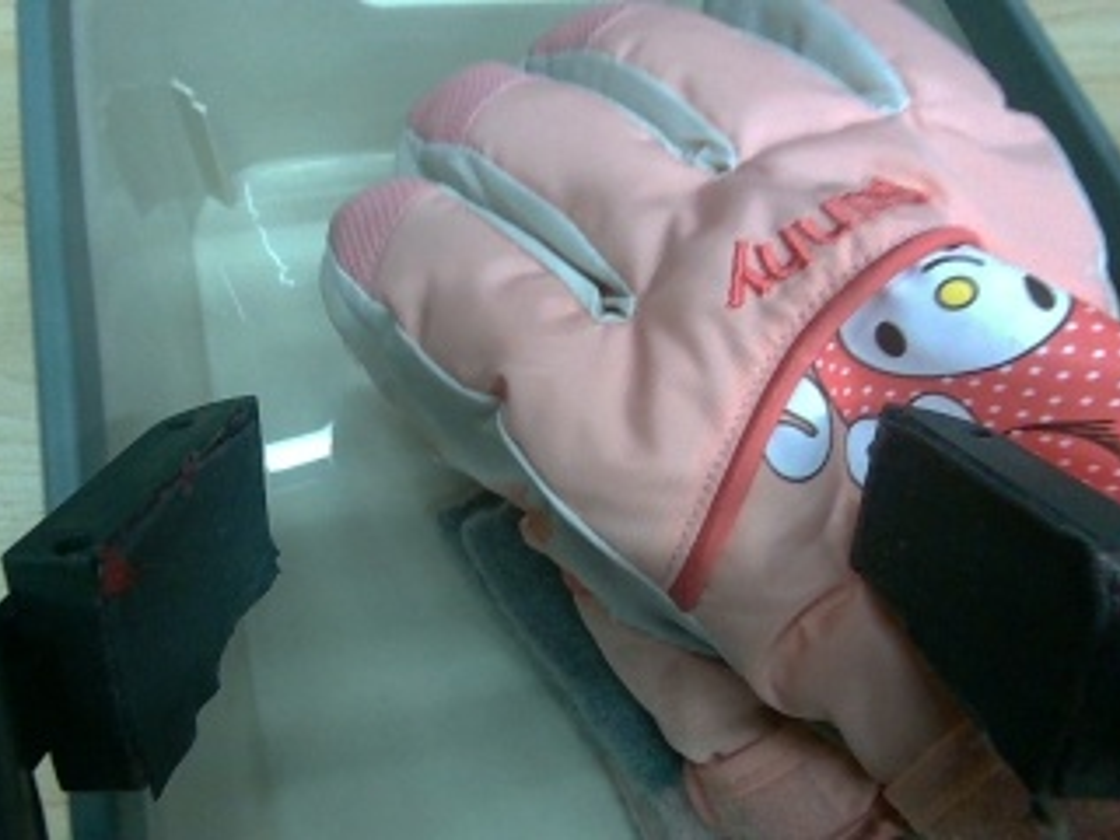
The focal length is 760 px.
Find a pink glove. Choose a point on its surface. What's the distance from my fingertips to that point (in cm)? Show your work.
Where the fingertips would meet: at (562, 464), depth: about 11.2 cm
Pink glove: at (670, 201), depth: about 10.5 cm
Forward = object depth - fingertip depth = 10.5 - 11.2 = -0.7 cm
Right of the fingertips: about 1.4 cm
Down from the fingertips: about -3.7 cm
Total distance = sqrt(forward^2 + right^2 + down^2) = sqrt((-0.7)^2 + 1.4^2 + (-3.7)^2) = 4.0 cm
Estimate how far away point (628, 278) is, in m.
0.103
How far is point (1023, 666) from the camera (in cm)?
6.5
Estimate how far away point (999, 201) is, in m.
0.092
